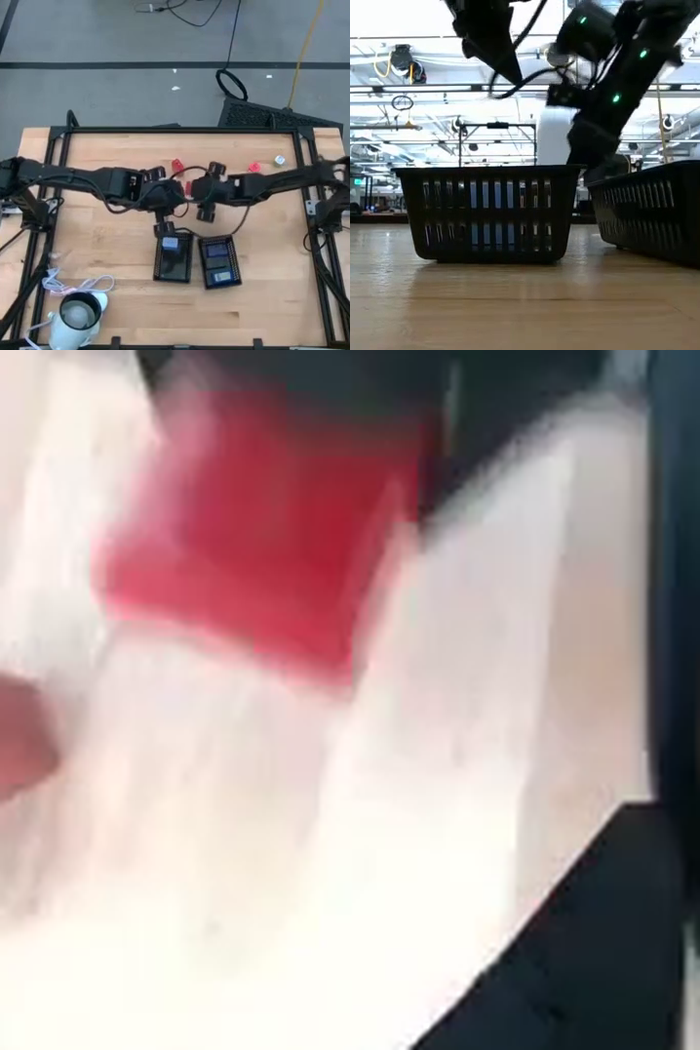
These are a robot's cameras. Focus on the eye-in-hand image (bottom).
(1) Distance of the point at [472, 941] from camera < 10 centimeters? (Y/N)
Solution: N
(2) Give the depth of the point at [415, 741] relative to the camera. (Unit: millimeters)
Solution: I'd estimate 308 millimeters.
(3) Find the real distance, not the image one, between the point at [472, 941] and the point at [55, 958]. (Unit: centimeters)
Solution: Estimated: 10.0 centimeters.
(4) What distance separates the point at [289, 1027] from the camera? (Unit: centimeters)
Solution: The depth is 30.7 centimeters.
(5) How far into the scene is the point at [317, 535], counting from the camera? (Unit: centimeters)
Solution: It's 22.0 centimeters away.
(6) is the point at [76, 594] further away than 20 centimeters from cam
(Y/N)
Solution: Y
